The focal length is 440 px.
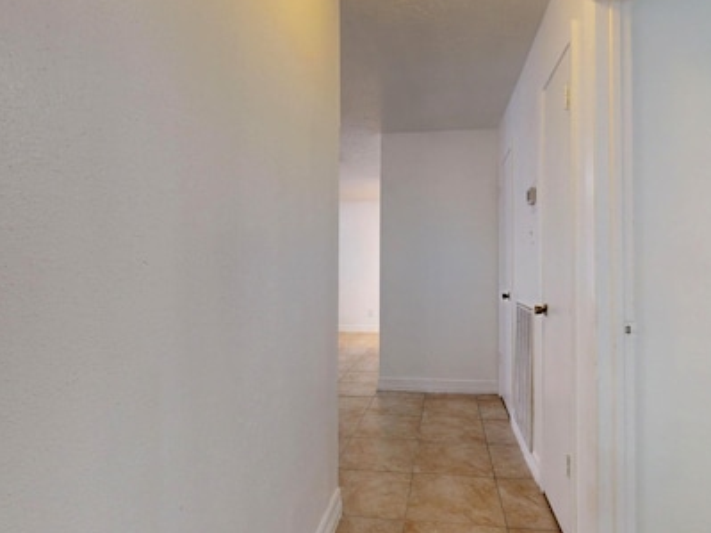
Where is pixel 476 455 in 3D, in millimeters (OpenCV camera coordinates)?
(709, 1085, 2490)

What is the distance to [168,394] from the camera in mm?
785

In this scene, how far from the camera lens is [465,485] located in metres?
2.16

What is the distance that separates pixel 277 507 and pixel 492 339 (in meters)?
2.76

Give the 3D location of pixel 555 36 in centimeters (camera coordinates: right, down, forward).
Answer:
(86, -98, 178)

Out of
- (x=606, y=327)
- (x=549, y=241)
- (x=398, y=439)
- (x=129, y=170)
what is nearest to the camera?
(x=129, y=170)

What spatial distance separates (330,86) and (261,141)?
30.7 inches

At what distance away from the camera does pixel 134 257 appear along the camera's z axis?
2.30ft

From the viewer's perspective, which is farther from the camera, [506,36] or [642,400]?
[506,36]

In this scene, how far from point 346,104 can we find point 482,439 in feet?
8.05

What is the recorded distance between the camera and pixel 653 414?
141 centimetres

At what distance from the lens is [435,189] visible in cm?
371

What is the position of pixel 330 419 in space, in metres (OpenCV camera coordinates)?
(-0.09, 0.62, 1.81)

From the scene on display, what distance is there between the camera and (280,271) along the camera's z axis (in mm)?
1288

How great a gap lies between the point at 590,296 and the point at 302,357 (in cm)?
97

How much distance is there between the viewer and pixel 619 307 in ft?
4.35

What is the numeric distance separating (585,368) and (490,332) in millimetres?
2268

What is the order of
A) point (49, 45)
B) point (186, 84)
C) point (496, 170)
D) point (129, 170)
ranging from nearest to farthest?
point (49, 45) < point (129, 170) < point (186, 84) < point (496, 170)

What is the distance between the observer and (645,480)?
4.62 ft

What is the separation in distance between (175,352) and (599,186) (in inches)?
50.8

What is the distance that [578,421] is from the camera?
1476 millimetres

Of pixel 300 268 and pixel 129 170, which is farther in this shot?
pixel 300 268

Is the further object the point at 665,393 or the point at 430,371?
the point at 430,371
